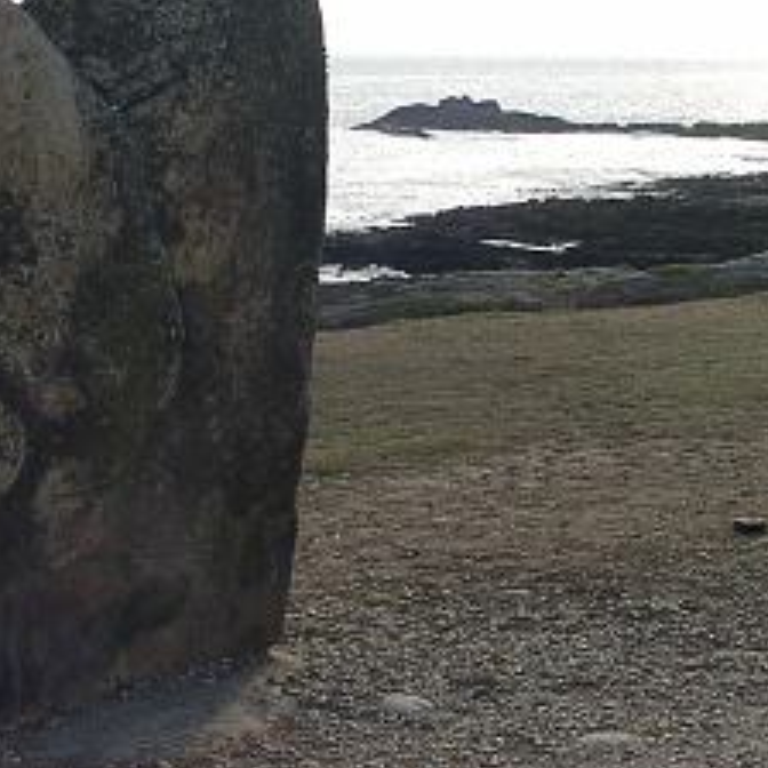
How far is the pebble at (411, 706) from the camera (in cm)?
1042.2
